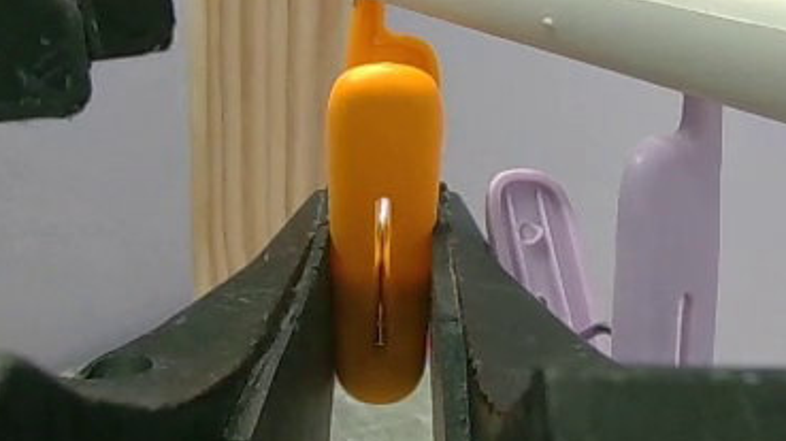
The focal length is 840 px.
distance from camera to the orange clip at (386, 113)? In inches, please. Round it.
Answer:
approximately 4 in
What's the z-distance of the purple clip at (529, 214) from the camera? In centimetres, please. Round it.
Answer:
approximately 12 cm
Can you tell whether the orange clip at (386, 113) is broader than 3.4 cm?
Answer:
no
